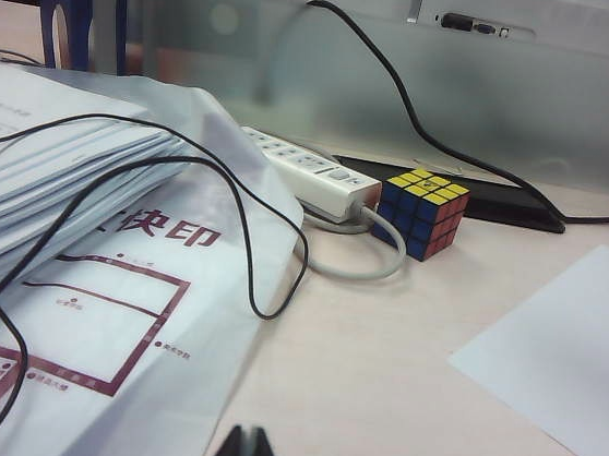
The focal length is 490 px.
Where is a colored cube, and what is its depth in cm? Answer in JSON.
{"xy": [421, 203], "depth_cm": 42.1}
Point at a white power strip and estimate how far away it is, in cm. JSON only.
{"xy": [334, 191], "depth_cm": 44.7}
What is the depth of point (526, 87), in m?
0.602
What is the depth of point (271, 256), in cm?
36.4
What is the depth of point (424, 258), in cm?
43.9
